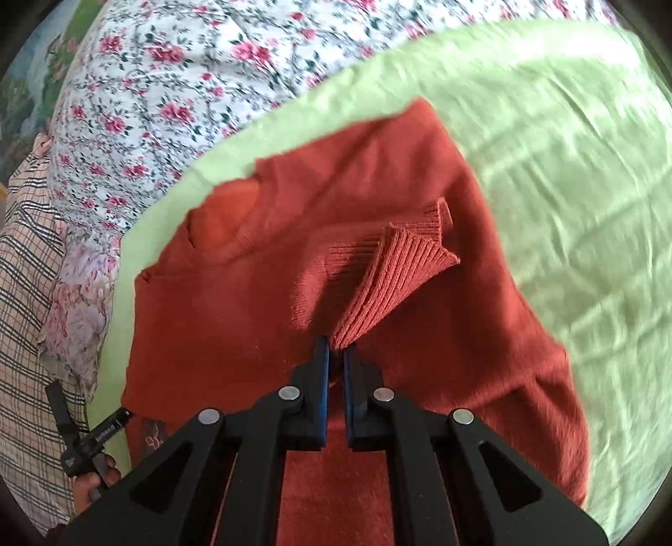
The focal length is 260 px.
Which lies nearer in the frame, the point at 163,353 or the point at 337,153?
the point at 337,153

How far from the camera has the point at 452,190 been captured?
0.139 metres

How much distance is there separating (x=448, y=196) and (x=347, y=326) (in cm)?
9.9

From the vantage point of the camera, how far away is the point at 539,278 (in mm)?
107

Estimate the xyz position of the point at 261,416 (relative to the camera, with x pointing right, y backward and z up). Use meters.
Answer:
(-0.021, -0.066, -0.041)

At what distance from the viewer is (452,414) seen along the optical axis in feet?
0.214

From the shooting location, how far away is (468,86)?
0.164 metres

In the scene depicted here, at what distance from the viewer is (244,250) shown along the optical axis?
0.240m

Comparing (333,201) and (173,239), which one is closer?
(333,201)

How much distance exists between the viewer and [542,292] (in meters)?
0.104

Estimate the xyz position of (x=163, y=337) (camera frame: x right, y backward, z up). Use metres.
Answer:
(-0.200, -0.251, -0.071)

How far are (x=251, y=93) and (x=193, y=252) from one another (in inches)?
8.82

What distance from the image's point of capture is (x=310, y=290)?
0.436 ft

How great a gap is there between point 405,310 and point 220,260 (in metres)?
0.199

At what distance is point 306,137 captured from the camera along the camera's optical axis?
25.4cm

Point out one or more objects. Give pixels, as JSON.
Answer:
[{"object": "sweater", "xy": [261, 303]}, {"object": "checked cloth", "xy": [30, 303]}, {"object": "green sheet", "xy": [567, 177]}]

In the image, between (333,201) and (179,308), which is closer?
(333,201)

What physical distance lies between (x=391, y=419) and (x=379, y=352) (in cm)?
6.8
